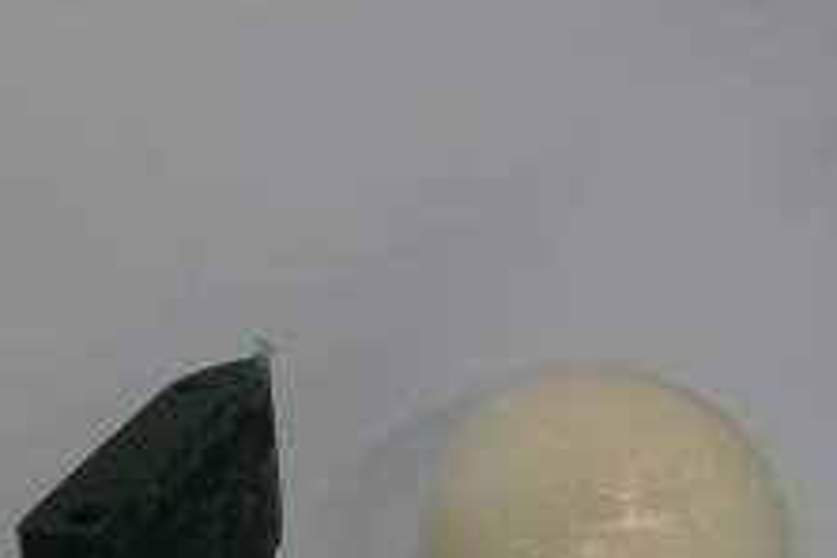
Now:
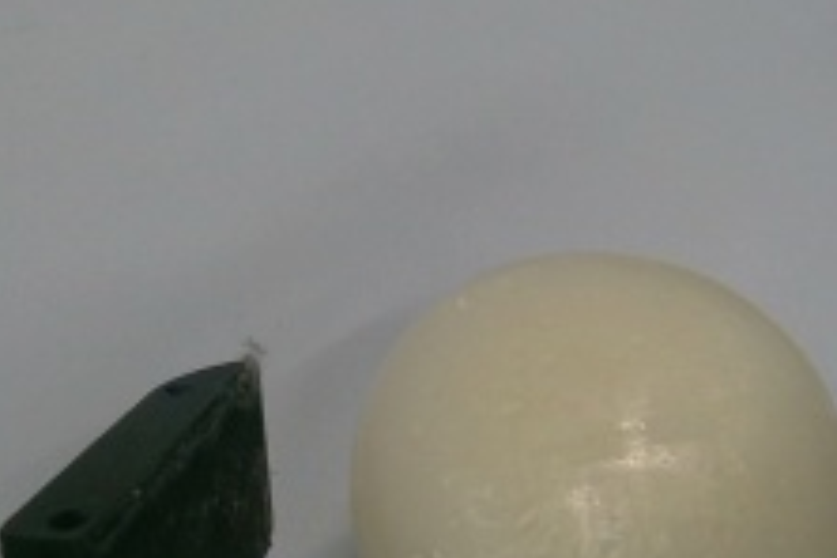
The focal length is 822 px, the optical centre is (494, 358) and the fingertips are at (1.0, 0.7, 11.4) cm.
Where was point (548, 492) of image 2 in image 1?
[569, 544]
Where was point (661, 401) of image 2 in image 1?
[650, 479]
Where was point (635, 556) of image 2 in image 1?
out of view
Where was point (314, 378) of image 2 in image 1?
[375, 464]
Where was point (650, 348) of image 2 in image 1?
[641, 440]
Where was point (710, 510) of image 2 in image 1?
out of view
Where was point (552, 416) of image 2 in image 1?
[570, 489]
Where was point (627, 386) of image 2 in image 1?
[625, 467]
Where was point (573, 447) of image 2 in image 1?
[586, 513]
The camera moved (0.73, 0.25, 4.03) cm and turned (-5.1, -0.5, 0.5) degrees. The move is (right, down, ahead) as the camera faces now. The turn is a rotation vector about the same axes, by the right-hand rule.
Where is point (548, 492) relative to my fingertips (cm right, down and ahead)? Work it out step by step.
In image 1: (569, 544)
Lens distortion: small
Without the rotation = (569, 544) rotated by (5.1, 0.5, -0.5) degrees = (576, 468)
Shift in x = 576 - 548 = 28 px
Pixels from centre = 576 - 494 = 82 px
Depth = (focal length · move right - pixels from centre · move ahead) / shift = (822 · 0.73 - 82 · 4.03) / 28 = (600.06 - 330.46) / 28 = 269.6 / 28 = 9.6 cm
Right of the camera = (x - centre x) · depth / focal length = (548 - 494) · 9.6 / 822 = 0.6 cm
Down from the camera = (y - centre y) · depth / focal length = (492 - 358) · 9.6 / 822 = 1.6 cm
Offset = (right, down, depth) - fingertips = (0.6, 1.6, 9.6) - (1.0, 0.7, 11.4) = (-0.4, 0.9, -1.8) cm
Is that point where the fingertips would close? yes
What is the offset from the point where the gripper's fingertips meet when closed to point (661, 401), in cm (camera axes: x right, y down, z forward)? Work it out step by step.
In image 1: (650, 479)
Lens distortion: small
Without the rotation = (650, 479) rotated by (5.1, 0.5, -0.5) degrees = (657, 404)
Shift in x = 657 - 661 = -4 px, too small to triangulate
Depth by eye ≈ 10.4 cm
Right of the camera = (x - centre x) · depth / focal length = (661 - 494) · 10.4 / 822 = 2.1 cm
Down from the camera = (y - centre y) · depth / focal length = (401 - 358) · 10.4 / 822 = 0.5 cm
Offset = (right, down, depth) - fingertips = (2.1, 0.5, 10.4) - (1.0, 0.7, 11.4) = (1.1, -0.2, -1.0) cm
Is that point where the fingertips would close? yes
